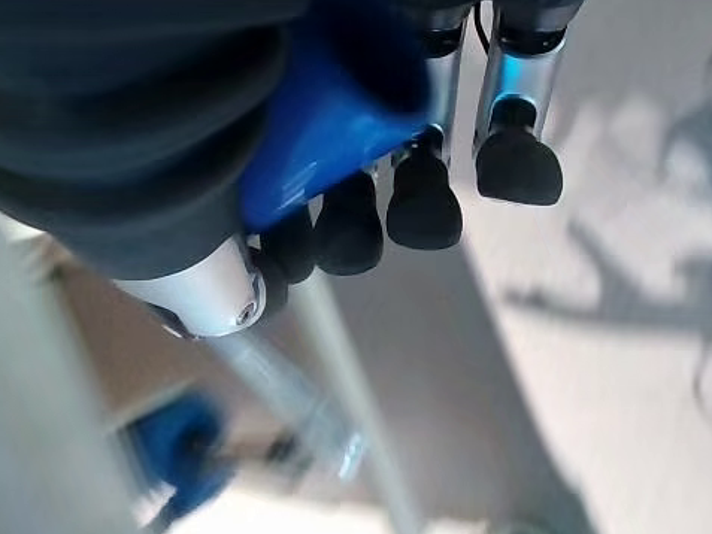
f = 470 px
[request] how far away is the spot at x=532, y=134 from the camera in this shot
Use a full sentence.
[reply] The camera's distance to the spot at x=532, y=134 comes out to 13.3 cm.
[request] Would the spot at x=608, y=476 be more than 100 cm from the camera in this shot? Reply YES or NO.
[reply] NO
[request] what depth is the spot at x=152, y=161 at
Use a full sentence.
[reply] As far as I can tell, the spot at x=152, y=161 is 6.0 cm from the camera.
